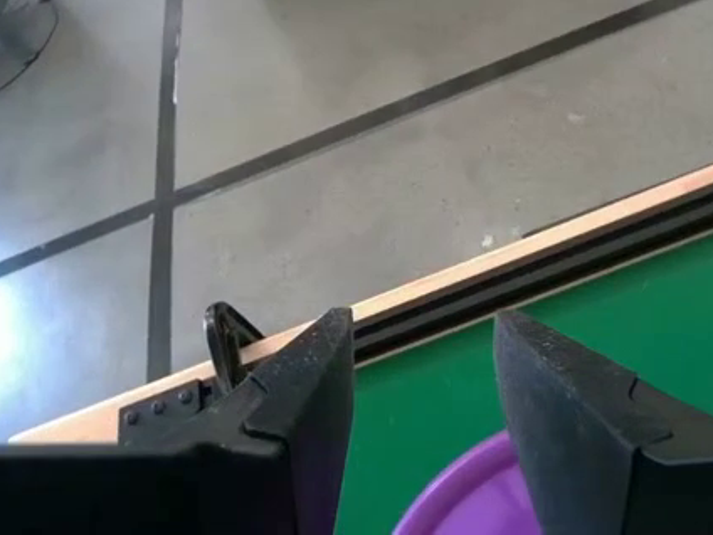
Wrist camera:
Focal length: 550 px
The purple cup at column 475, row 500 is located 10 cm from the end effector's fingertips.
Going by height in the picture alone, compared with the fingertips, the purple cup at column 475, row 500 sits lower.
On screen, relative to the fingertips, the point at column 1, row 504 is lower.
